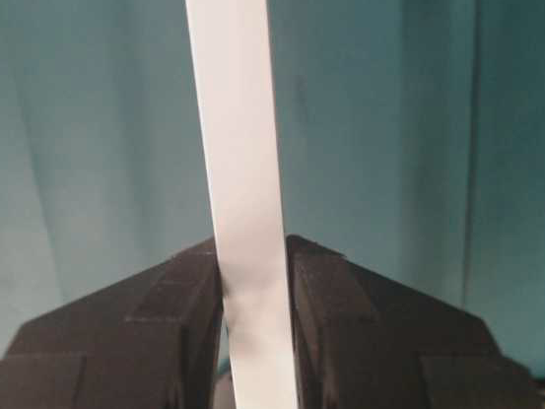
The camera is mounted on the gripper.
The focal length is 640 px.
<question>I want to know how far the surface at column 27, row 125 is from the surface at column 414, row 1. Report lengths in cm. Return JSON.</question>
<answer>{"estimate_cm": 28.5}</answer>
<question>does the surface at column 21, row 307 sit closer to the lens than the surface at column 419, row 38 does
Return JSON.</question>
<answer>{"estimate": false}</answer>
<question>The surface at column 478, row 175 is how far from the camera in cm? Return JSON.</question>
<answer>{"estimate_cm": 47.4}</answer>
